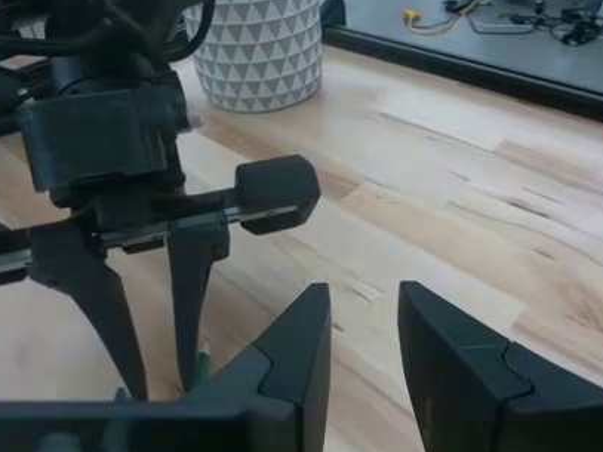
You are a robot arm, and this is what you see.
Estimate how far from the lens the surface at (230, 347) is. No need to be exact.
Answer:
28 cm
Please determine whether the surface at (563, 249) is closer to the camera than the surface at (396, 33). Return a boolean.
Answer:
true
Estimate the real-world distance between the surface at (491, 261) and the surface at (563, 249). No need to be exact.
Answer:
5 cm
